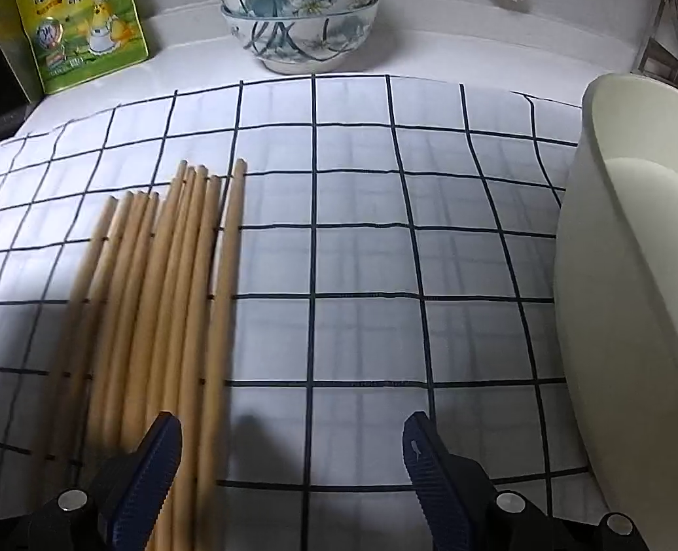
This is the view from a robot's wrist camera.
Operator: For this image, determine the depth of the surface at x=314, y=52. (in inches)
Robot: I'd estimate 9.7in.
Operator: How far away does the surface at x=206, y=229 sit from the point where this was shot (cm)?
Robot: It's roughly 18.5cm from the lens.
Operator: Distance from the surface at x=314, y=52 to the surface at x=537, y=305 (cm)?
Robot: I get 21.1cm.
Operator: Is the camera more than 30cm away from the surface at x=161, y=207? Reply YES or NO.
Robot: NO
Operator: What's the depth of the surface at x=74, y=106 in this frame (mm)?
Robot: Estimated at 287mm.
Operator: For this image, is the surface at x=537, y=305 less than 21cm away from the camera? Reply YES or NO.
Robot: YES
